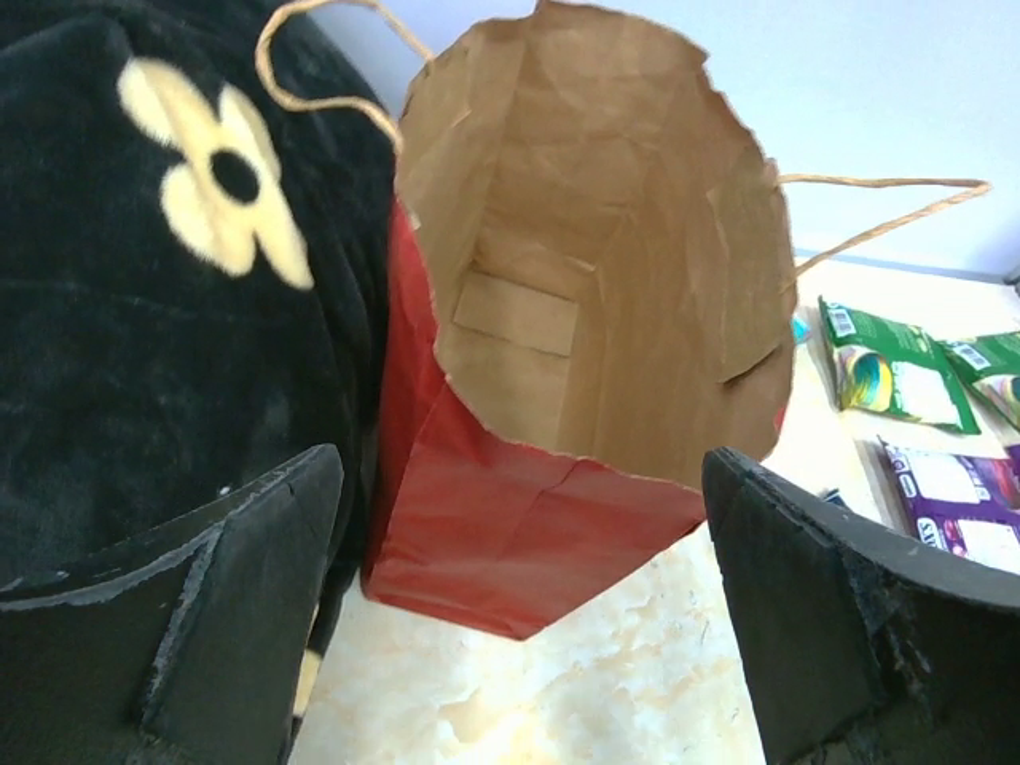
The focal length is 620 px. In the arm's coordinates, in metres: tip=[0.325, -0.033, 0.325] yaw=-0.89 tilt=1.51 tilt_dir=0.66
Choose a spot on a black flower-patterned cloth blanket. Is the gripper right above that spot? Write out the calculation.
Black flower-patterned cloth blanket: at (196, 230)
Going straight down, the gripper lands at: (406, 693)
Error right in the image ≈ -0.125 m
Error up in the image ≈ 0.133 m
Image right, in the arm's axes = (cos(yaw), sin(yaw)) = (cos(-0.89), sin(-0.89)) = (0.629, -0.777)
Image up, in the arm's axes = (-sin(yaw), cos(yaw)) = (0.777, 0.629)
Move = error right × image right + error up × image up = -0.125 × (0.629, -0.777) + 0.133 × (0.777, 0.629) = (0.025, 0.181) m
Target = tip + move = (0.325, -0.033) + (0.025, 0.181) = (0.350, 0.148) m
Length of the move = √(0.025² + 0.181²) = 0.183 m
Lined up (within 0.02 m)? 0.183 ≥ 0.02, so no
